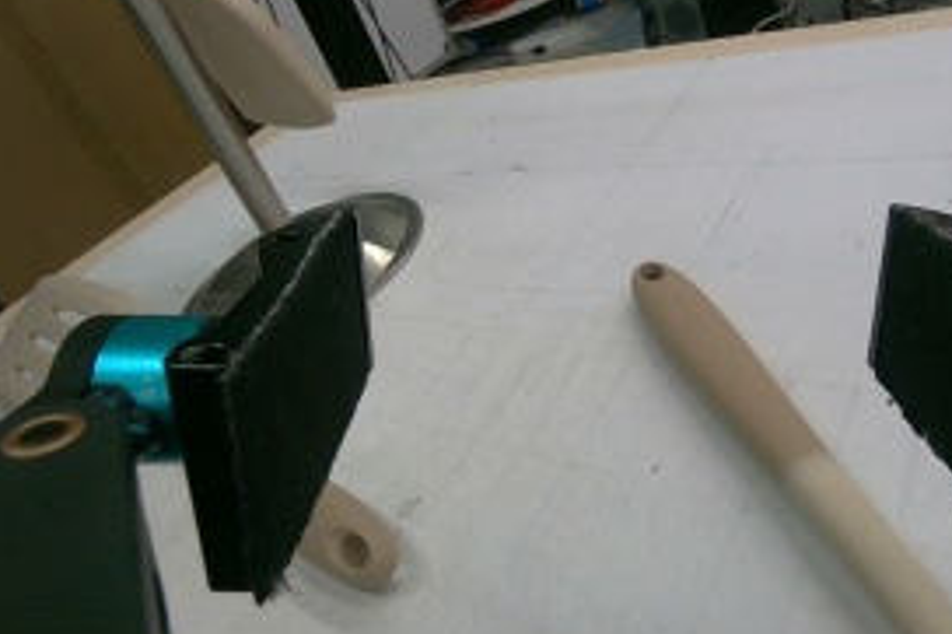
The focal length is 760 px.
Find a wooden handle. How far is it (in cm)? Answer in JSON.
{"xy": [782, 439], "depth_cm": 20.1}
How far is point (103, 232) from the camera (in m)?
1.980
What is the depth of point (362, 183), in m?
0.504
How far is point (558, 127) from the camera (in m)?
0.470
